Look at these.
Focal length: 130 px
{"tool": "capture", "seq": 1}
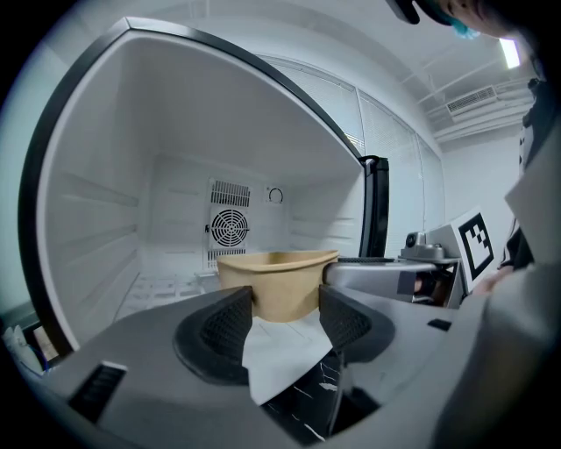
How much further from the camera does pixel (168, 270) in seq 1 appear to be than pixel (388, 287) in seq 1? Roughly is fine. Approximately 0.11 m.
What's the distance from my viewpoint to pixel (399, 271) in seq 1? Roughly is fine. Approximately 0.08 m.
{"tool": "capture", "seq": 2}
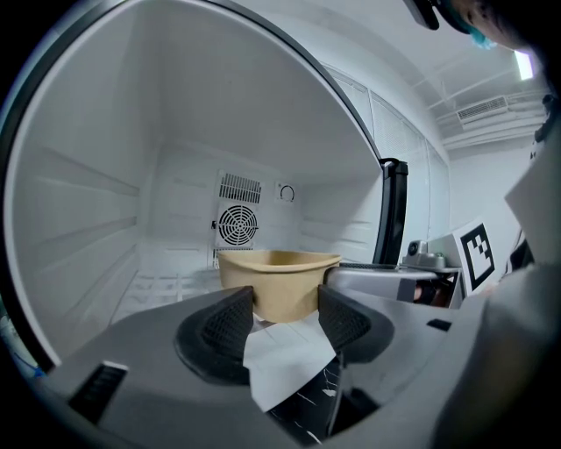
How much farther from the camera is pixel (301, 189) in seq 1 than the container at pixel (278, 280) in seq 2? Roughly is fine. 0.27 m.
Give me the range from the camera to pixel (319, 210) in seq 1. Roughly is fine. Approximately 0.31 m.
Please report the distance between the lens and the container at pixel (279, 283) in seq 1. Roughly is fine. Approximately 0.08 m.
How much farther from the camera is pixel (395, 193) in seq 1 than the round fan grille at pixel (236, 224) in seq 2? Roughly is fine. 0.69 m.
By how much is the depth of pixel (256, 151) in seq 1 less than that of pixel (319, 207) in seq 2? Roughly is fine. 0.12 m.
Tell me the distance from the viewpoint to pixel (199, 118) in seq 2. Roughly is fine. Approximately 0.12 m.
